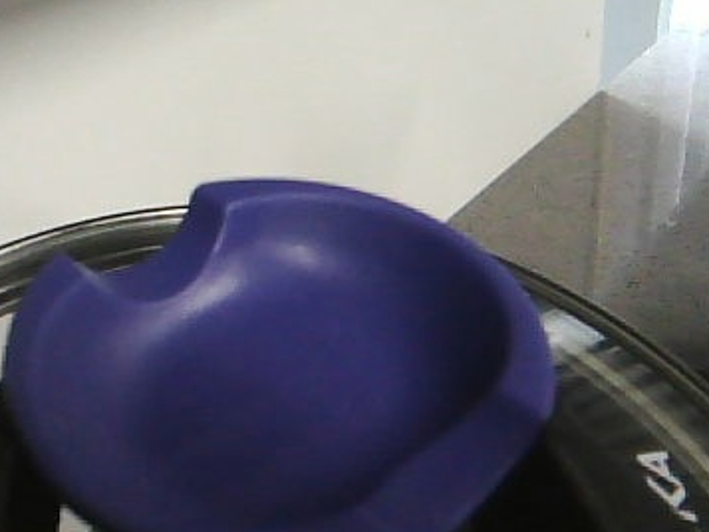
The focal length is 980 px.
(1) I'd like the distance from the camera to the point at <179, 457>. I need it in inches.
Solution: 4 in.
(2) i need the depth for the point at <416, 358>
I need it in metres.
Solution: 0.12 m.
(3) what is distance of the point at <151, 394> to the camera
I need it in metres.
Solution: 0.11 m.
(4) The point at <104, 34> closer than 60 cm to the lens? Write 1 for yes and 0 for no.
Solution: 1
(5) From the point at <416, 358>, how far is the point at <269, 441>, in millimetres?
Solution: 21 mm.
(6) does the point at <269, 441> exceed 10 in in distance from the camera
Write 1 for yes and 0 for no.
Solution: 0
